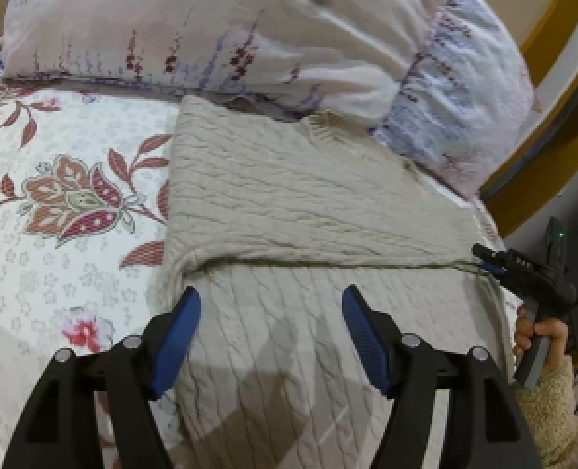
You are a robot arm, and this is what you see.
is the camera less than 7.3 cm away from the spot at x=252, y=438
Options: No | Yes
No
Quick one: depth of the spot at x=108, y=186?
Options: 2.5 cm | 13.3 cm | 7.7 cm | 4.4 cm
13.3 cm
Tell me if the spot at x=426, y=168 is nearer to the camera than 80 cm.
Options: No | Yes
Yes
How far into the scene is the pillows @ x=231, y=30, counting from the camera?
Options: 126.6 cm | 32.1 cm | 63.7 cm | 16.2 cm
16.2 cm
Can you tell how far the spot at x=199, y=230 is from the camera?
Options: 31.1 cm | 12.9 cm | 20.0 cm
12.9 cm
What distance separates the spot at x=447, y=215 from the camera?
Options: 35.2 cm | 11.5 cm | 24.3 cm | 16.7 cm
35.2 cm
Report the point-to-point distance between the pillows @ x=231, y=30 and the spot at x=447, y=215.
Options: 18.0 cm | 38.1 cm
38.1 cm
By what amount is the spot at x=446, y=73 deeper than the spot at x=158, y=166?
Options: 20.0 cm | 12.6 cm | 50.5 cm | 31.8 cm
12.6 cm
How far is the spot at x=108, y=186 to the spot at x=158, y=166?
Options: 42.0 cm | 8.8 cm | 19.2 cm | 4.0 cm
4.0 cm
